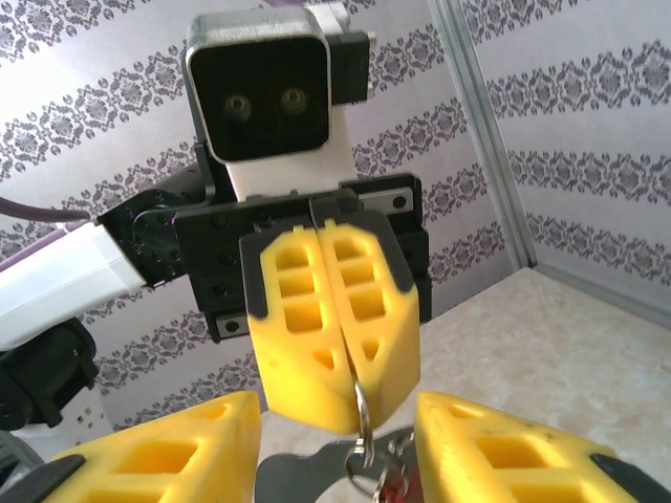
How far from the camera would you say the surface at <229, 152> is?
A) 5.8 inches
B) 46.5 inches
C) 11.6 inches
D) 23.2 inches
A
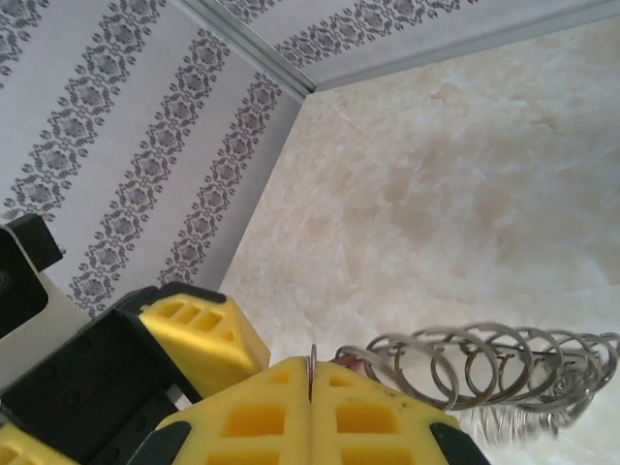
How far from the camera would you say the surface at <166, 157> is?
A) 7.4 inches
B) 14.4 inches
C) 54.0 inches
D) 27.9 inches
D
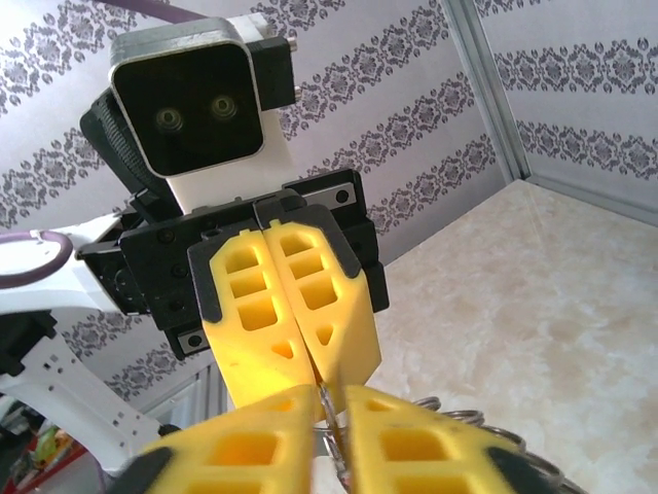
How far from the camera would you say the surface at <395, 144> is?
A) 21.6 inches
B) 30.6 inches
B
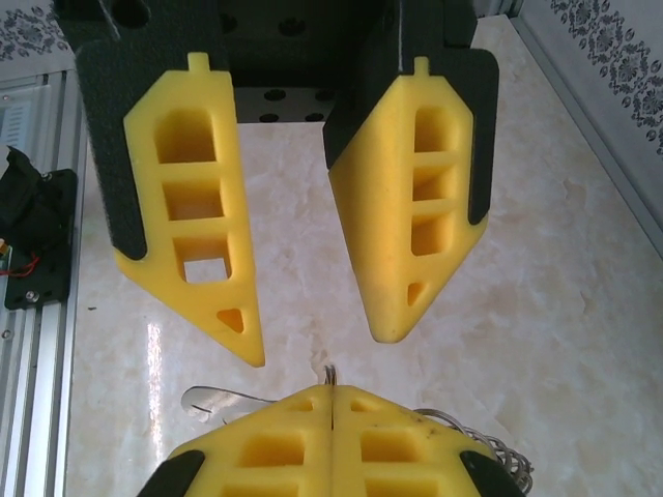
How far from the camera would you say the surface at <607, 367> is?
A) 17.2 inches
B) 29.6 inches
A
